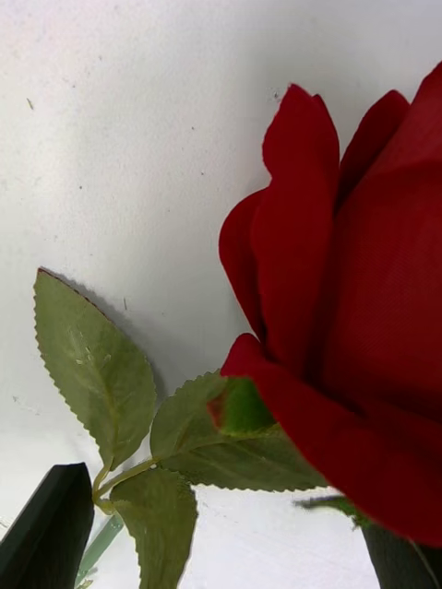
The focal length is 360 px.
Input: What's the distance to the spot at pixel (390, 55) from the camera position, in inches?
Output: roughly 3.3 in
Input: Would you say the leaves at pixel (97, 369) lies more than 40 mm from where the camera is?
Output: yep
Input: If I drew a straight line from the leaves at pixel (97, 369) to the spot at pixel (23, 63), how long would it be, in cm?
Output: roughly 7.7 cm
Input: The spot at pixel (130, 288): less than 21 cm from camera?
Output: yep
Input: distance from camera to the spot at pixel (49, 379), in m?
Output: roughly 0.107 m
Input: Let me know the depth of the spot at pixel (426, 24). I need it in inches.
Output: roughly 3.2 in
